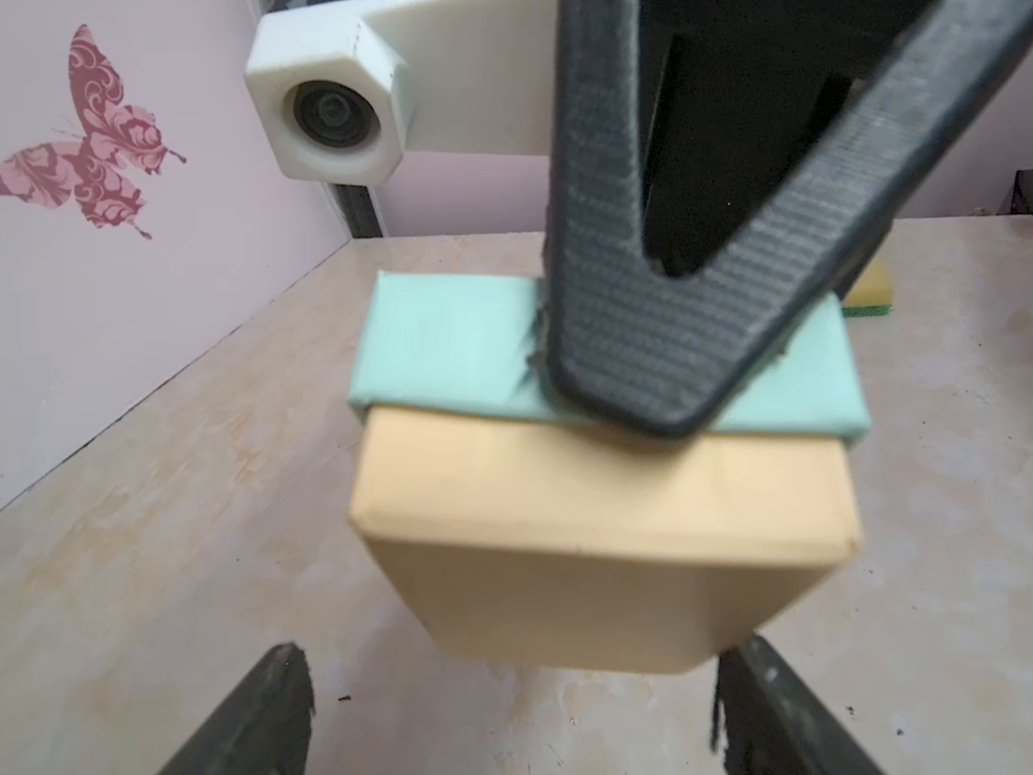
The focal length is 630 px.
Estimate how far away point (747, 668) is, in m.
0.085
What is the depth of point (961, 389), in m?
0.368
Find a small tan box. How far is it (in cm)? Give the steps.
Pixel: (565, 544)
Edges: (355, 528), (845, 562)
Apparent size = sqrt((845 - 355)**2 + (562 - 528)**2) = 491 px
Actual size ~ 4.6 cm
Distance = focal length * actual size / apparent size = 630 * 4.6 / 491 = 5.9 cm
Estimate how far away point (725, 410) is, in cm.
6.1
